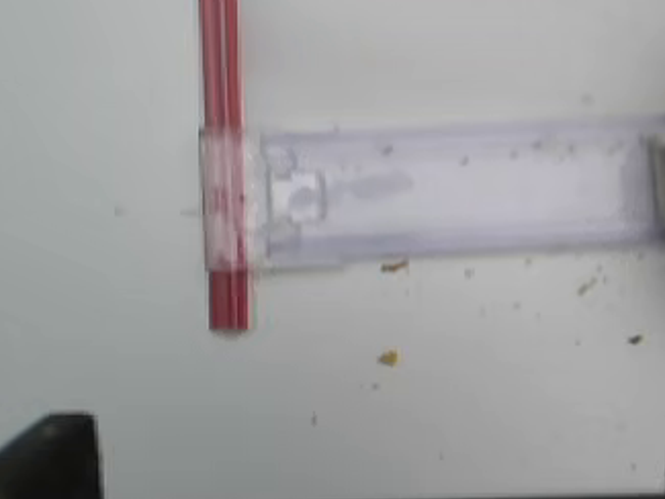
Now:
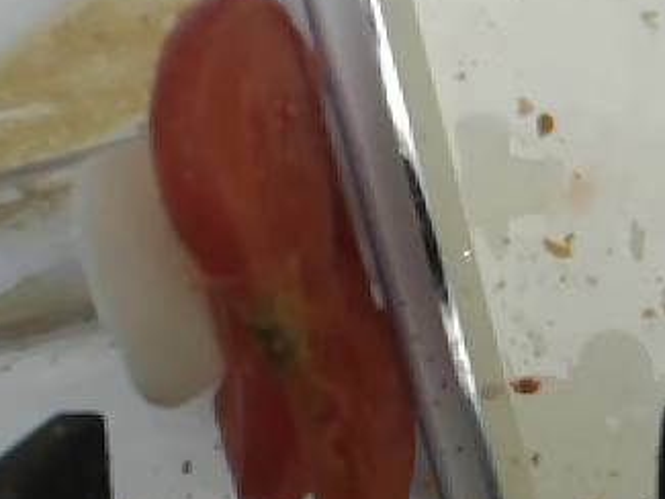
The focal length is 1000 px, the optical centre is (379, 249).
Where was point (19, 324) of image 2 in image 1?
out of view
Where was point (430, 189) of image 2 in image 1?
out of view
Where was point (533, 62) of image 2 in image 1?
out of view
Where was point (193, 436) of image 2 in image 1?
out of view
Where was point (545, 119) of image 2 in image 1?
out of view
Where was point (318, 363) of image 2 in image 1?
out of view
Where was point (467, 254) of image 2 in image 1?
out of view
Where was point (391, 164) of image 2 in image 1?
out of view
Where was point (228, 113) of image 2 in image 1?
out of view
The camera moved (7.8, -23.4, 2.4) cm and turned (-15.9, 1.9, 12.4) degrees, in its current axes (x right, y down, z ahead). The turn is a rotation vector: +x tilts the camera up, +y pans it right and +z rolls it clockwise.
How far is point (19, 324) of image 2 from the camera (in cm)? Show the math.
Match in image 1: out of view, so can't triangulate
Depth ~ 20.2 cm
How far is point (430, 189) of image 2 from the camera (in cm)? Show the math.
Match in image 1: out of view, so can't triangulate
Depth ~ 19.8 cm
